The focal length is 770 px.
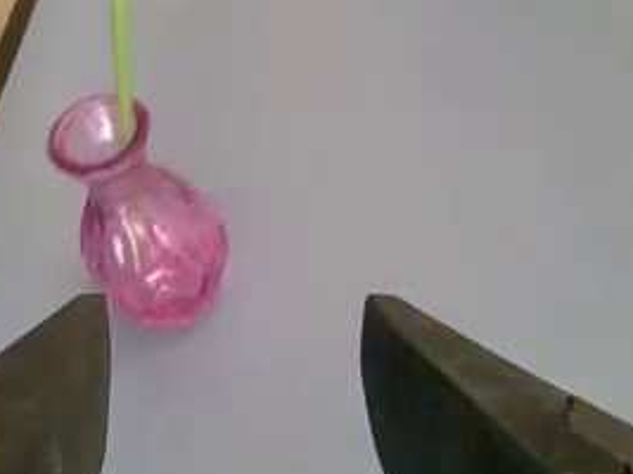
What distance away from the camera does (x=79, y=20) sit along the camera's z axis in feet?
1.54

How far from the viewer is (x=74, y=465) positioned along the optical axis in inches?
3.17

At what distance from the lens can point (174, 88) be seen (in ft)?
1.40

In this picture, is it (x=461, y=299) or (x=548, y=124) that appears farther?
(x=548, y=124)

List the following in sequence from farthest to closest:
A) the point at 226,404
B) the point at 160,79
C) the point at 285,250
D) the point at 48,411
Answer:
1. the point at 160,79
2. the point at 285,250
3. the point at 226,404
4. the point at 48,411

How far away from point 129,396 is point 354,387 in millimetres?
95

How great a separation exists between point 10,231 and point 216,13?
182 millimetres

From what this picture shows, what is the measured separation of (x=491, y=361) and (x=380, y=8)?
0.38 m

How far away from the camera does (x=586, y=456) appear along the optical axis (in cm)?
6.9

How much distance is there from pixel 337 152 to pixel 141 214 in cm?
13.2

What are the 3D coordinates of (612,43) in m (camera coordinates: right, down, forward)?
(0.142, -0.096, 0.407)

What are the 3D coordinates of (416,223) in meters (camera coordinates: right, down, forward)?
(0.043, -0.006, 0.360)

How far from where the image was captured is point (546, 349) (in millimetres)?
323

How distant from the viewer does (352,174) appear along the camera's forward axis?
0.38m

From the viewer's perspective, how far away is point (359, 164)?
382 millimetres

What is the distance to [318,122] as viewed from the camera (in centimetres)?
40.1

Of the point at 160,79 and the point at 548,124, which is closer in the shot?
the point at 548,124

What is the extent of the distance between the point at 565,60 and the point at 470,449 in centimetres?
35.9

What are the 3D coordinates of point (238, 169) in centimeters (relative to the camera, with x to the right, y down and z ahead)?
(-4.0, -3.4, 38.9)

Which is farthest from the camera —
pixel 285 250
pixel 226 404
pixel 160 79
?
pixel 160 79

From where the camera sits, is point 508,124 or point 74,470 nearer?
point 74,470

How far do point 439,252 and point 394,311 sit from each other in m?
0.25

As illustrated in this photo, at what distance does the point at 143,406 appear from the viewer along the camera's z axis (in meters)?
0.33
